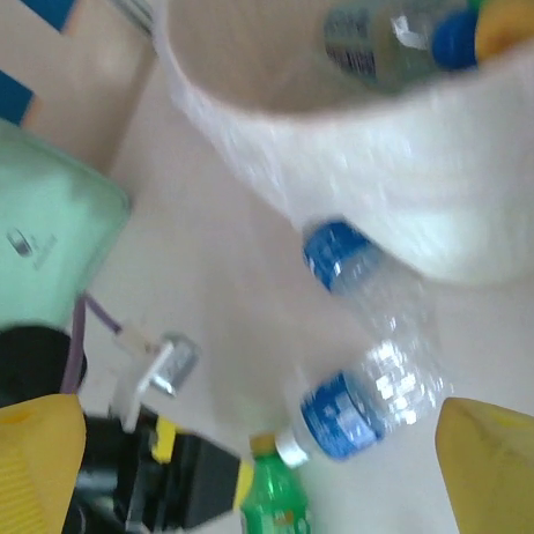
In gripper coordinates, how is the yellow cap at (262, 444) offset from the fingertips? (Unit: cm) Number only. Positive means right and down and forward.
0.4, 26.4, 22.1
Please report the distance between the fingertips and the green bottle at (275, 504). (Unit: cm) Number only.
33.3
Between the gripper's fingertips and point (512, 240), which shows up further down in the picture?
the gripper's fingertips
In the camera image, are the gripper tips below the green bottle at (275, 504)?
no
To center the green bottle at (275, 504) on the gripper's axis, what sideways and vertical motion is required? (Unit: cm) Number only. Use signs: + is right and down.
1.5, 28.2
